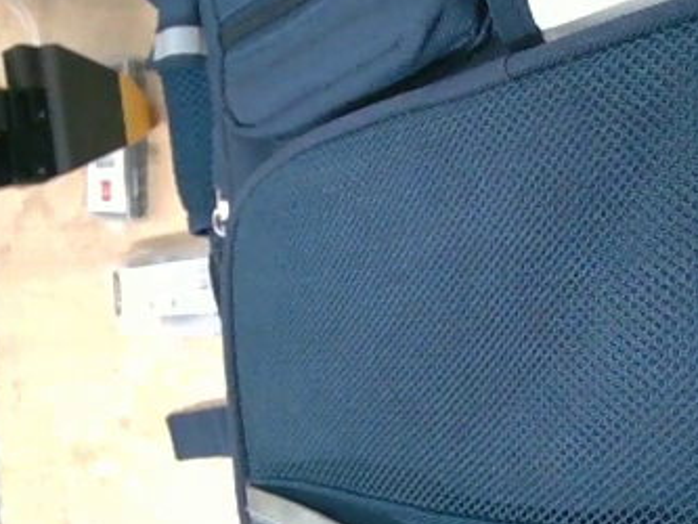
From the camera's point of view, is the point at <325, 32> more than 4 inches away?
Yes
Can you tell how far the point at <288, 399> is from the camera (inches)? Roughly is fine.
9 inches
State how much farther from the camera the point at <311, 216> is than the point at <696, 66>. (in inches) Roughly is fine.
4 inches
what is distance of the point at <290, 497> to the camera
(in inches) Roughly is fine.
9 inches
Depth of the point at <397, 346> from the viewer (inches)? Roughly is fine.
8 inches
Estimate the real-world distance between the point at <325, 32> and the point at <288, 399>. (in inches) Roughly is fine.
4 inches
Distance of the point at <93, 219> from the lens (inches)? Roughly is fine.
21 inches
